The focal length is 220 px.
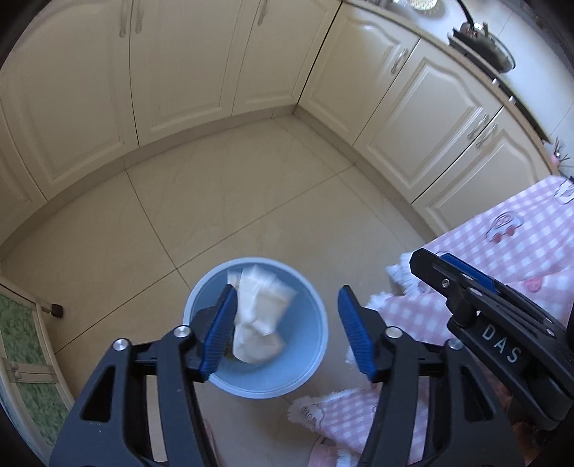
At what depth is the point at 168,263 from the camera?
0.574 m

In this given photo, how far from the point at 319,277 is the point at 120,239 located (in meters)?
0.654

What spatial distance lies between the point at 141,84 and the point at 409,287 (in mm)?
866

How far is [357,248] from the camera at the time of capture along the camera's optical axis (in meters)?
0.813

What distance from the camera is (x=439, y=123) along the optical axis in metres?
0.644

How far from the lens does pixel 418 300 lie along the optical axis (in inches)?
9.21

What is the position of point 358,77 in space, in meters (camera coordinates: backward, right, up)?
(-0.778, 0.324, 0.700)

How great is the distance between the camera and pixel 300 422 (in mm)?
336

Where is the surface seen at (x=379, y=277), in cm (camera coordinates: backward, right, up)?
(-77.7, 35.1, -16.6)

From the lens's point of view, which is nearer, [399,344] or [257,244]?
[399,344]

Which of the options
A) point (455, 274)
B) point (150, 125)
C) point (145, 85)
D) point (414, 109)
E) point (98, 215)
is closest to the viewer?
point (455, 274)

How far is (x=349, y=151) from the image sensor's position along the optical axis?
104.8 cm

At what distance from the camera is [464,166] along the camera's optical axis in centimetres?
65.0

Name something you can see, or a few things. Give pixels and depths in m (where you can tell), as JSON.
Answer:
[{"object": "light blue bin", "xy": [305, 359], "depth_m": 0.359}, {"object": "pink checked tablecloth", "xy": [502, 233]}, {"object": "crumpled white paper bag", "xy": [258, 316]}]

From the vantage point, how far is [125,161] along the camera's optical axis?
2.087ft

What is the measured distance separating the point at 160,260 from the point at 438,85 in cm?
114.8

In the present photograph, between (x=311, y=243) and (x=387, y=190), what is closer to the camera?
(x=311, y=243)

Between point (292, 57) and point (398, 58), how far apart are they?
0.463m
